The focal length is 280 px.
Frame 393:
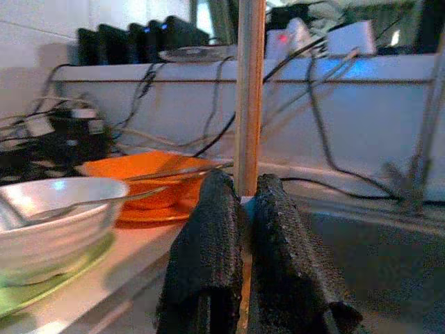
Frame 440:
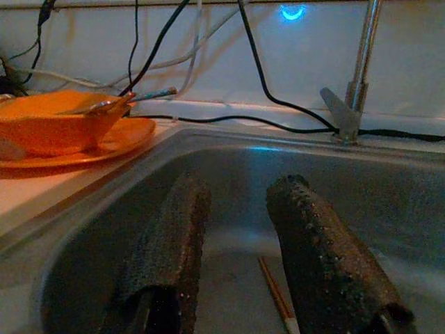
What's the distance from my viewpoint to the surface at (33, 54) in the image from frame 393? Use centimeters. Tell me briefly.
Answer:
Looks like 74.1 cm.
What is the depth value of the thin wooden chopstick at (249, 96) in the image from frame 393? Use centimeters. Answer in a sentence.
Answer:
I'd estimate 7.6 cm.
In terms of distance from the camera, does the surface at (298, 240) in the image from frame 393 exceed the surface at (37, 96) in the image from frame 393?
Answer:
no
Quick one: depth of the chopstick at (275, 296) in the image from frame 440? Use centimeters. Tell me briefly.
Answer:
36.6 cm.
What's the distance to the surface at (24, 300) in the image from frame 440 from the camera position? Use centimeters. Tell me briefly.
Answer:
Looks like 15.3 cm.
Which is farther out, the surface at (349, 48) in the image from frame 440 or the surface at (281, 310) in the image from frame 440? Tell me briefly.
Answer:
Probably the surface at (349, 48) in the image from frame 440.
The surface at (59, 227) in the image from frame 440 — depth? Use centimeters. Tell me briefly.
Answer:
Somewhere near 21.4 cm.
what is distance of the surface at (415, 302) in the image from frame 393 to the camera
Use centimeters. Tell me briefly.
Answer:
Roughly 39.8 cm.
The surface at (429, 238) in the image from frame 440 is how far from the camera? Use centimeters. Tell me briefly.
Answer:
Roughly 37.1 cm.
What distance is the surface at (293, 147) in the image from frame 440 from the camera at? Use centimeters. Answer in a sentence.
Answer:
The camera is 40.1 cm from the surface at (293, 147) in the image from frame 440.
